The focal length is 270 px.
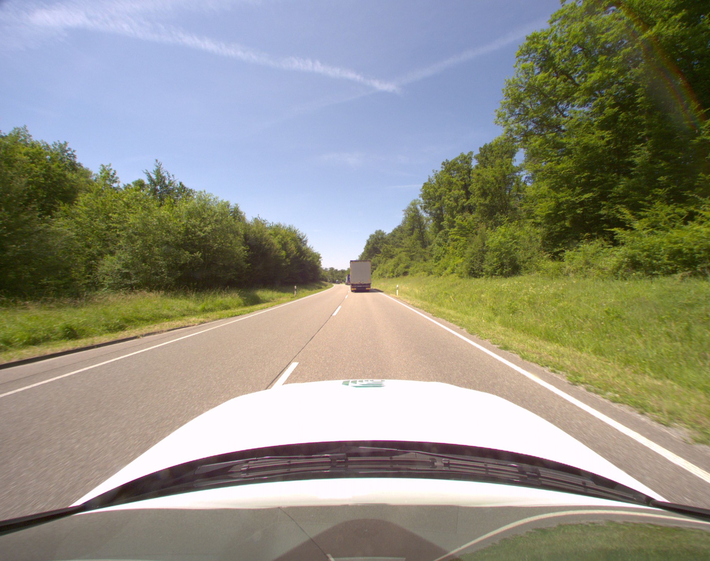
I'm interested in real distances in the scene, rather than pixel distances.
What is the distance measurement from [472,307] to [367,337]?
26.4 feet

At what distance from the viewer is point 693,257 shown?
8.24m

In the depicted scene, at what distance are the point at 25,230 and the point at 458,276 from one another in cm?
2943

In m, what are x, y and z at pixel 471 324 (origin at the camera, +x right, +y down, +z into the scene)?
(3.66, 1.48, 8.68)

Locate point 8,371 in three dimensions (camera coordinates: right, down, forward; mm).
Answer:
(-6315, 1643, 4774)

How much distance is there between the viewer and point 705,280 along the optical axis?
7.08 m

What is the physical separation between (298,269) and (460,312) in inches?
1906

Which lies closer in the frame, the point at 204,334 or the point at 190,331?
the point at 204,334

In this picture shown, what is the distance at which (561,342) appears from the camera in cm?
652

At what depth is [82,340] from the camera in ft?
24.9

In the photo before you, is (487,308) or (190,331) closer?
(190,331)

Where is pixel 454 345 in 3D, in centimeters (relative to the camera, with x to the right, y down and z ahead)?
(215, 149, 606)

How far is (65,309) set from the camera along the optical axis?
10.6 m

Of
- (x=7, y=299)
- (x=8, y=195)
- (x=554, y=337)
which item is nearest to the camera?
(x=554, y=337)

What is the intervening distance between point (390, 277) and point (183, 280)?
51095 millimetres

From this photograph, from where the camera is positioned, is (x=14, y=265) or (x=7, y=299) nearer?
(x=7, y=299)

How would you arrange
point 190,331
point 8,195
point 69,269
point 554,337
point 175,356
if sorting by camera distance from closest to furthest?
point 175,356, point 554,337, point 190,331, point 8,195, point 69,269

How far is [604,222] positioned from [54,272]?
31379mm

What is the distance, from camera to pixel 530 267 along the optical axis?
689 inches

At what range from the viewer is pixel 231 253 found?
74.0 ft

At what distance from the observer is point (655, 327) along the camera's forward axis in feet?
20.0

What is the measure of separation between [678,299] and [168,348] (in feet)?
41.8

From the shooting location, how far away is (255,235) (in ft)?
96.2
